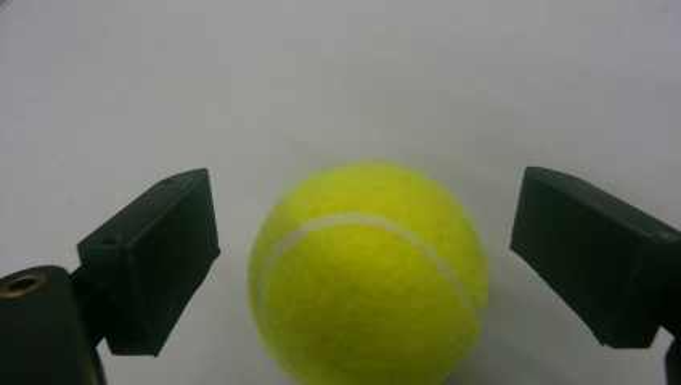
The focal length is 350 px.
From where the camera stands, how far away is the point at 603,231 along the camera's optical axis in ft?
0.225

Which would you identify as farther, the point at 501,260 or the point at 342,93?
the point at 342,93

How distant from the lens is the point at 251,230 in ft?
0.500

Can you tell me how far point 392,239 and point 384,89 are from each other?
0.113m

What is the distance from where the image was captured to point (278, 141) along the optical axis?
168mm

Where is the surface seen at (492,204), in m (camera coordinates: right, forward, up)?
(0.060, 0.137, -0.005)

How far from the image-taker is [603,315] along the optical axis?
0.227ft

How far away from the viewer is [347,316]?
71 millimetres

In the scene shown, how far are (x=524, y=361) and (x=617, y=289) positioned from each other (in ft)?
0.204

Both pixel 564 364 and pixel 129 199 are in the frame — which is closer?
pixel 564 364

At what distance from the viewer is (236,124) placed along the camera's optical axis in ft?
0.582

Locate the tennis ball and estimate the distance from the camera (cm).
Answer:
(370,273), 7.2 cm

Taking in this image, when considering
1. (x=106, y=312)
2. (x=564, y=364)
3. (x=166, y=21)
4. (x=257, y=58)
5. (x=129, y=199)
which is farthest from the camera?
(x=166, y=21)

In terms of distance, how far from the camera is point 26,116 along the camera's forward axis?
0.209 meters

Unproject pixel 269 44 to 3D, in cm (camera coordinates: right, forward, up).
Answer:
(-4.0, 19.6, 8.3)

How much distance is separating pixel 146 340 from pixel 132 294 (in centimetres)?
1.0

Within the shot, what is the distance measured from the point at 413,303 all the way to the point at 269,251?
0.036m

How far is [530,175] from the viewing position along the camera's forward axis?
0.292 feet
